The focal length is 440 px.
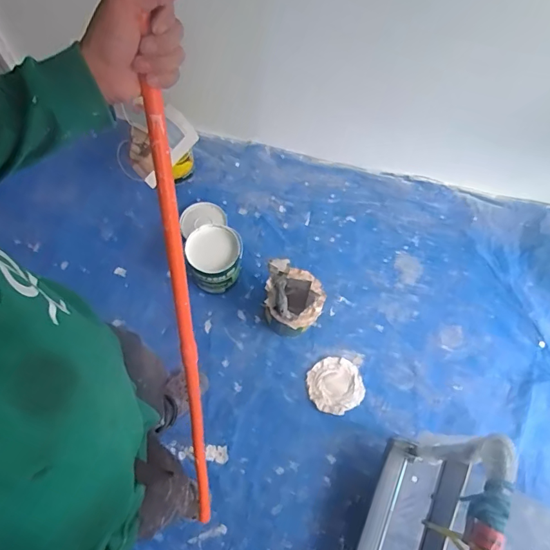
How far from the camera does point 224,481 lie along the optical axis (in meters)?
1.294

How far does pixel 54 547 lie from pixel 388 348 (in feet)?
4.101

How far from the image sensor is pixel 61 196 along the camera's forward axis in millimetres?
1569

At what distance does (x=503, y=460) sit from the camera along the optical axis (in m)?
0.611

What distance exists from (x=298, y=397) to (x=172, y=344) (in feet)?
1.446

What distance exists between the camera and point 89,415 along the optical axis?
0.408m

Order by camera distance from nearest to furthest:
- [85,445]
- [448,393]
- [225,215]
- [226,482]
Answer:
1. [85,445]
2. [226,482]
3. [448,393]
4. [225,215]

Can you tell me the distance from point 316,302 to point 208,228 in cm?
40.7

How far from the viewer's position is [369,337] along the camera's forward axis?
1498 mm

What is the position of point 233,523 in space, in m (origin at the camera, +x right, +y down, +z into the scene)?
(-0.120, 0.718, 1.266)

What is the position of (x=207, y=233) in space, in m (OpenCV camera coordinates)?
(-0.212, -0.130, 1.369)

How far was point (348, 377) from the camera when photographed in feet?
4.661

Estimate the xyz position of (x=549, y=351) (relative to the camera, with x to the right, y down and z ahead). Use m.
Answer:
(0.937, 0.261, 1.500)

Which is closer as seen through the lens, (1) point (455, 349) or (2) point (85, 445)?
(2) point (85, 445)

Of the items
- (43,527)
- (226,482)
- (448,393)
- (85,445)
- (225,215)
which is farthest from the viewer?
(225,215)

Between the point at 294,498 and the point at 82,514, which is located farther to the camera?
the point at 294,498

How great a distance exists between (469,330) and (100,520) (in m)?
1.352

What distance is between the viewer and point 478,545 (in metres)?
0.565

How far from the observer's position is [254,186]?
65.54 inches

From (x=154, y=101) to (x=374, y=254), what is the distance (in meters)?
1.261

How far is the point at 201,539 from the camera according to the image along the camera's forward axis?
4.082 ft

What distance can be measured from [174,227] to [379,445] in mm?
1084

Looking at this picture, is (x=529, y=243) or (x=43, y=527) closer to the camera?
(x=43, y=527)
